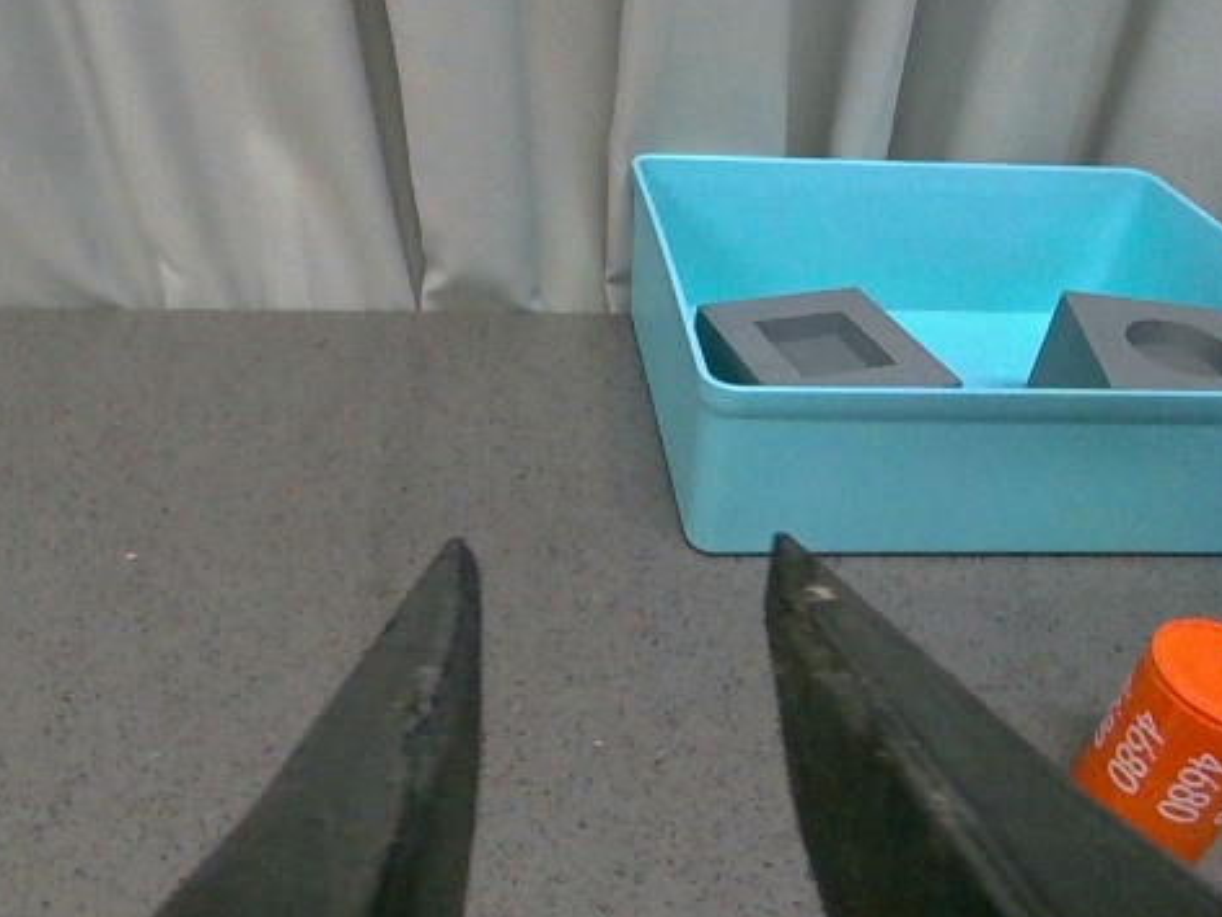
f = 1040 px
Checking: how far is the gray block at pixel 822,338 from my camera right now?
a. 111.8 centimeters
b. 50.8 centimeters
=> b.
